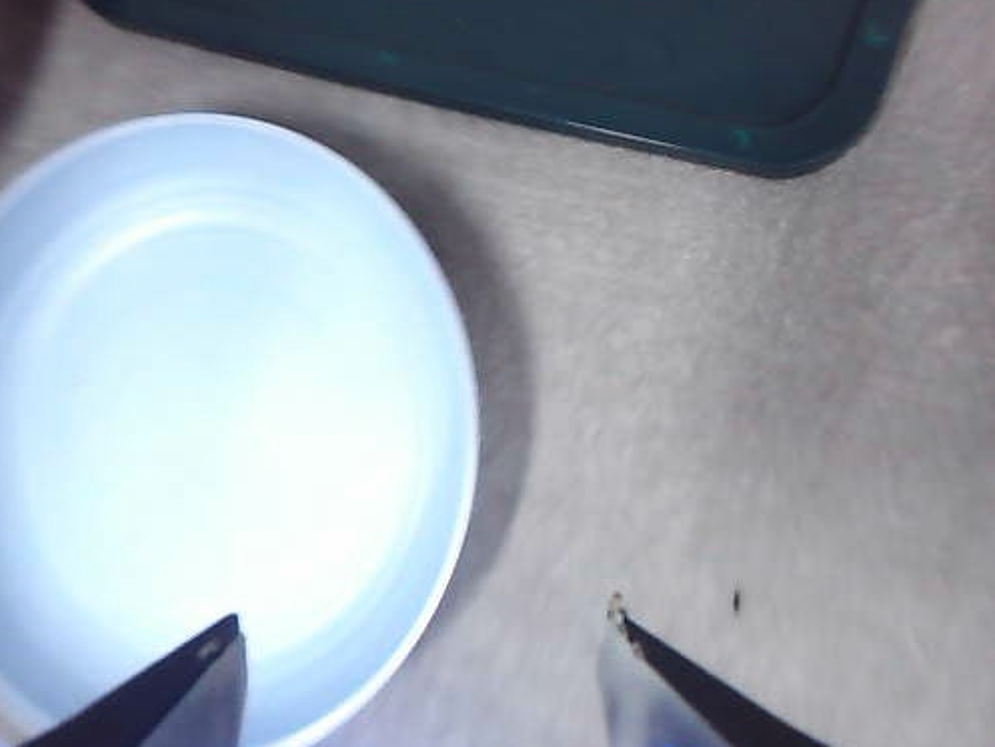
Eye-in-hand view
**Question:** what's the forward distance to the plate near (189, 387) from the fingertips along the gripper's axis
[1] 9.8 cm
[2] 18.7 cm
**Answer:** [2] 18.7 cm

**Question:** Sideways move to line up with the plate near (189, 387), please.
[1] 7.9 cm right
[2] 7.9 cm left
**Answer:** [2] 7.9 cm left

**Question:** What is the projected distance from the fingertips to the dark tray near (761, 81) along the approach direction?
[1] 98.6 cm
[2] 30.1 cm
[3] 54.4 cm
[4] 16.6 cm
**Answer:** [4] 16.6 cm

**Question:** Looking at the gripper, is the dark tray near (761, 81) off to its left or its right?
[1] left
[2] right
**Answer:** [2] right

